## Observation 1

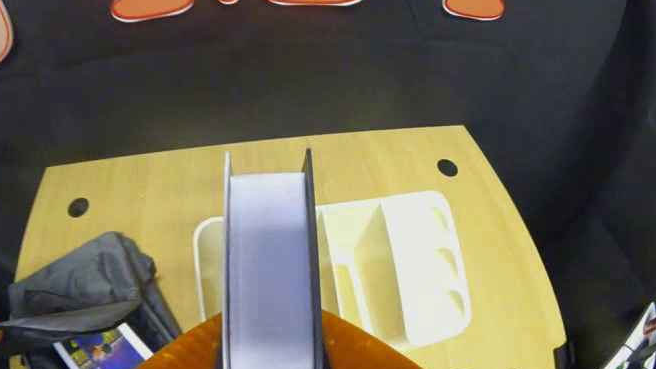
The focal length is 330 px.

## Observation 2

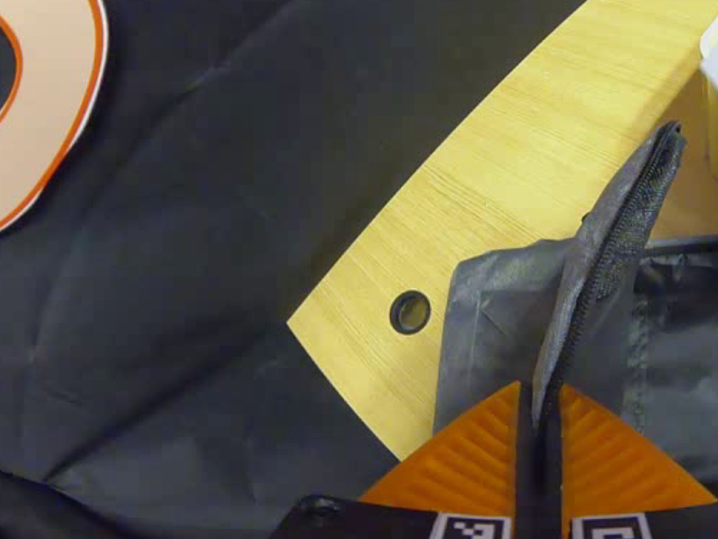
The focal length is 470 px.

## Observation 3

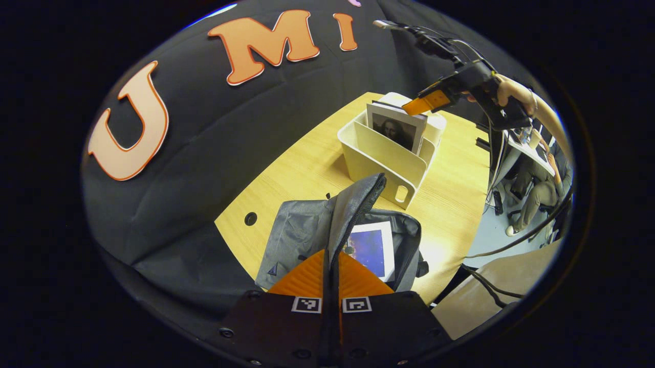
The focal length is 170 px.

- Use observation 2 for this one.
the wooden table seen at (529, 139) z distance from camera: 0.513 meters
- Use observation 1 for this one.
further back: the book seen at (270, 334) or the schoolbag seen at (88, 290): the schoolbag
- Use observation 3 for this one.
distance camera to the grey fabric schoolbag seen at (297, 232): 0.423 meters
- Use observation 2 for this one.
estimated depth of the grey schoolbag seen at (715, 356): 0.288 meters
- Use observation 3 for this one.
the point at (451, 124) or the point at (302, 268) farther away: the point at (451, 124)
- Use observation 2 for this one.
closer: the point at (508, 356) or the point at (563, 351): the point at (563, 351)
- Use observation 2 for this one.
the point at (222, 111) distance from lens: 0.369 meters
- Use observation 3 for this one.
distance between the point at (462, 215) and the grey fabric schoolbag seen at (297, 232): 0.511 meters
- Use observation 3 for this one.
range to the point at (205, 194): 0.454 meters
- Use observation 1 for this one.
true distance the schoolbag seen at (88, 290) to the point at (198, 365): 0.429 meters
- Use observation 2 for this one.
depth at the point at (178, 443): 0.585 meters
